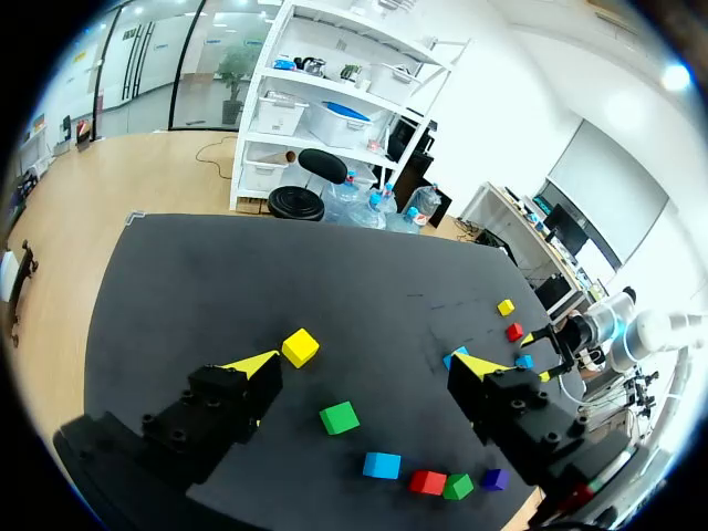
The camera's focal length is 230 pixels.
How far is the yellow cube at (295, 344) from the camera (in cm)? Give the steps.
Actual size ≈ 3.3 cm
Edges: (288, 337), (310, 358)
Apparent size = sqrt((310 - 288)^2 + (358 - 337)^2) = 30 px
Distance from the camera = focal length * actual size / apparent size = 230 * 3.3 / 30 = 25.3 cm
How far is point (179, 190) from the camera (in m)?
1.338
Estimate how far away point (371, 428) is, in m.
0.234
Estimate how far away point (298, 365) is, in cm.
24.8
